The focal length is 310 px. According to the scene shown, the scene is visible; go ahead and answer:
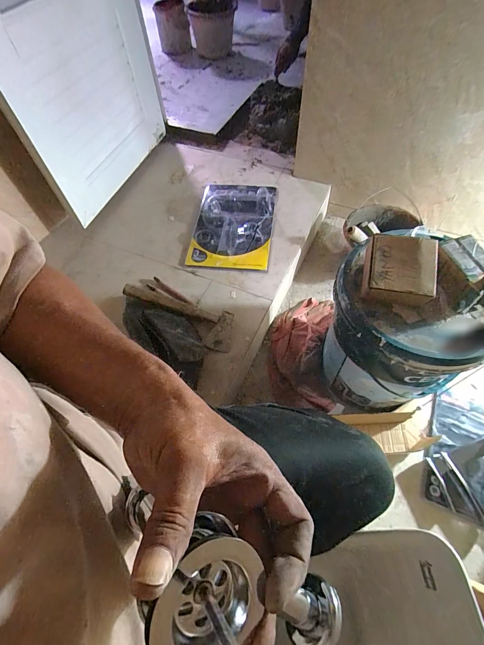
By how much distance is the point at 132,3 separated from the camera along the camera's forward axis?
993 mm

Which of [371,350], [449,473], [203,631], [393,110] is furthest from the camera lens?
[393,110]

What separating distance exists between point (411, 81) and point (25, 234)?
1051mm

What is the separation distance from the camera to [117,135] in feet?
3.869

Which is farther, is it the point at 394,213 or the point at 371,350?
the point at 394,213

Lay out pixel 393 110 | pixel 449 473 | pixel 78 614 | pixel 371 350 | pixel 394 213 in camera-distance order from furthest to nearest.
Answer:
1. pixel 394 213
2. pixel 393 110
3. pixel 449 473
4. pixel 371 350
5. pixel 78 614

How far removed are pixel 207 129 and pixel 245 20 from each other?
3.817ft

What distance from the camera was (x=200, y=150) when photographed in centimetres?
129.4

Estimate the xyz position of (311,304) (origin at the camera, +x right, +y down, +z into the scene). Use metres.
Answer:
(0.230, -0.058, 1.017)

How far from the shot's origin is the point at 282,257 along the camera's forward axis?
97.0cm

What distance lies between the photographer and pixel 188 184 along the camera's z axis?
3.970ft

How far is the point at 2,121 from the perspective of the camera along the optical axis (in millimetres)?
787

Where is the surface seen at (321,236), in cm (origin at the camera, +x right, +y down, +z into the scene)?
(30.8, -33.2, 119.1)

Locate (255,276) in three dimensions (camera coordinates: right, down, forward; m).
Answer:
(0.040, -0.142, 0.944)

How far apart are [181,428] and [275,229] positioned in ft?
3.090

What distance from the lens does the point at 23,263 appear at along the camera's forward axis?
283mm

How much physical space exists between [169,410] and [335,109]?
1152 millimetres

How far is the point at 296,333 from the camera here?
3.003ft

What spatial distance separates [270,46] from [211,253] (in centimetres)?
181.0

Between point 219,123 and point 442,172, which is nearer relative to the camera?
point 442,172

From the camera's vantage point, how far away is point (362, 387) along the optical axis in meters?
0.720

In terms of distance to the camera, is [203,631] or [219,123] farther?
[219,123]

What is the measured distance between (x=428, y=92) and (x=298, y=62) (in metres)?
0.796
